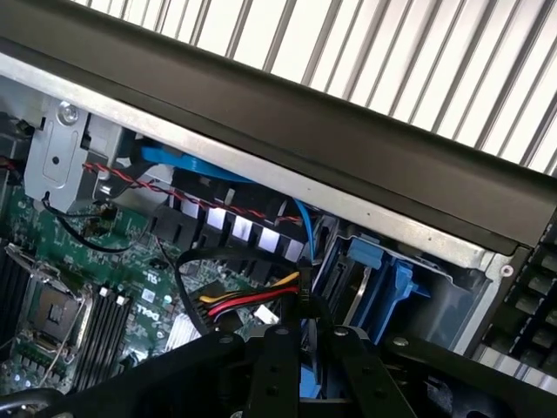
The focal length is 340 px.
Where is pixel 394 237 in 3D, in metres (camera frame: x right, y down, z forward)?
(0.051, 0.011, 0.150)

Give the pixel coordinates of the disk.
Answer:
[305,384]

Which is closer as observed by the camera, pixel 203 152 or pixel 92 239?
pixel 203 152

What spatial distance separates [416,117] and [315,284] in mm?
205

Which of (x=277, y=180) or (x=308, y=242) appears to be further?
(x=308, y=242)

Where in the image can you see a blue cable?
[188,165]

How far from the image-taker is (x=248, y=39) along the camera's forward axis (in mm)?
328

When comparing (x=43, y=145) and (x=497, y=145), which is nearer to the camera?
(x=43, y=145)

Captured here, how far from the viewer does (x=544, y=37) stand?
0.283 metres

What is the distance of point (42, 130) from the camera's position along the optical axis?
260 mm

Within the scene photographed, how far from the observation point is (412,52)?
30.4cm

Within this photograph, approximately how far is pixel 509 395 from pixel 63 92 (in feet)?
0.711

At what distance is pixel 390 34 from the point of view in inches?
12.05

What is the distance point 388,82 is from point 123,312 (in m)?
0.348

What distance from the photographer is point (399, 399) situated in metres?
0.073

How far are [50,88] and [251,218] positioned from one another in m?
0.134

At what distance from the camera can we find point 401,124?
15.0cm

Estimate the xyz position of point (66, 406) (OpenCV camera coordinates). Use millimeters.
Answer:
(-44, 41, 71)

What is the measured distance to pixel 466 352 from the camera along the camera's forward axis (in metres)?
0.153
